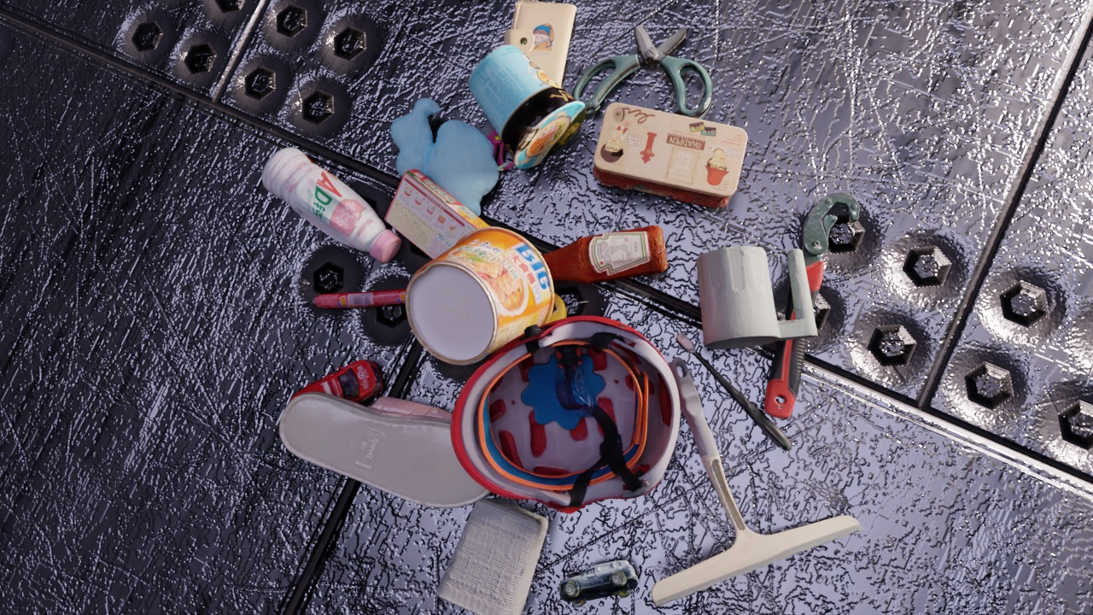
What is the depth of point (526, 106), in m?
0.899
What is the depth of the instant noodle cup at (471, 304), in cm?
89.7
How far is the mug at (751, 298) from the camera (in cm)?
88.3
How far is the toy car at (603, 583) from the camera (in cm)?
88.6
